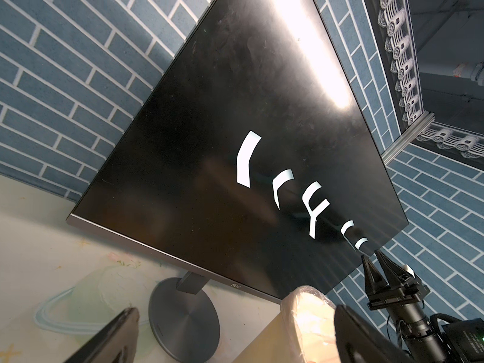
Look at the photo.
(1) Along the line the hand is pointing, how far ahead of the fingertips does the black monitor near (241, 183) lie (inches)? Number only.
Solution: 8.3
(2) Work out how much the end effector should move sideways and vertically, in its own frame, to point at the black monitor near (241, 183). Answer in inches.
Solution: right: 0.3, then down: 1.4
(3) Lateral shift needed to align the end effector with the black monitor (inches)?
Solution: right: 0.3
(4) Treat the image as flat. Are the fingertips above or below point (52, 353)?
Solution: above
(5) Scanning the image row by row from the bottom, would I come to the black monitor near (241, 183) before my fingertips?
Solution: no
